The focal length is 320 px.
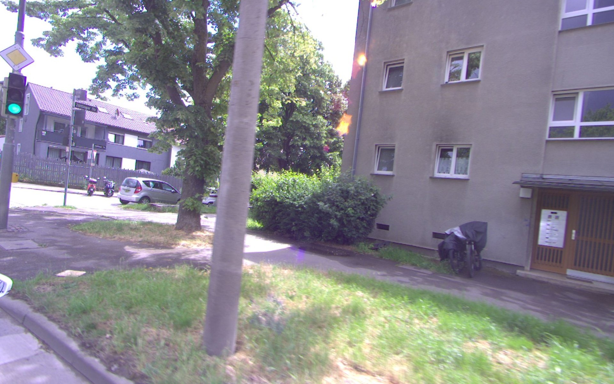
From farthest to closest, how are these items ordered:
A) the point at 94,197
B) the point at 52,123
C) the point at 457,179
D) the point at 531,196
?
the point at 52,123 > the point at 94,197 > the point at 457,179 > the point at 531,196

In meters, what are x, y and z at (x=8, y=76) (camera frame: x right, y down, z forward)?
(-5.84, -2.31, 6.14)

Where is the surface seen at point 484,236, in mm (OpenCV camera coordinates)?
(4311, 838, 7729)

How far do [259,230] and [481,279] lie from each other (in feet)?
23.6

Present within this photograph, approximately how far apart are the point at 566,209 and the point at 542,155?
152cm

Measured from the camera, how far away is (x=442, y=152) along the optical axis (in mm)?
10113

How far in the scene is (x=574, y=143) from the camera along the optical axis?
7865mm

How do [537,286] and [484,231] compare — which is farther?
[484,231]

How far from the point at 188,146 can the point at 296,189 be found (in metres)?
3.90

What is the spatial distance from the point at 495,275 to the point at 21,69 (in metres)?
11.5

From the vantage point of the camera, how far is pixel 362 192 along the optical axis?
885 cm

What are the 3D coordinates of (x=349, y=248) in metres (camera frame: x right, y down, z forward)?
(1.19, 1.33, 9.08)

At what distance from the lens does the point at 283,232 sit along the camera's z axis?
34.6ft

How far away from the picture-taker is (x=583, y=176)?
7.74m

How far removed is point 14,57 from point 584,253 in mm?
13642

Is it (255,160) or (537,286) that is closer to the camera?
(255,160)

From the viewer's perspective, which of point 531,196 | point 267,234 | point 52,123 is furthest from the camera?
point 52,123

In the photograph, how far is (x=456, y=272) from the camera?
728 centimetres

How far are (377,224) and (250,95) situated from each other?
8.90m

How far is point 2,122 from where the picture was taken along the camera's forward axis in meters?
40.0

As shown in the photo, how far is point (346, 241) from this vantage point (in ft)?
30.8

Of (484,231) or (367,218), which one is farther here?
(367,218)

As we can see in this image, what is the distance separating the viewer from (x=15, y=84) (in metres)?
6.28
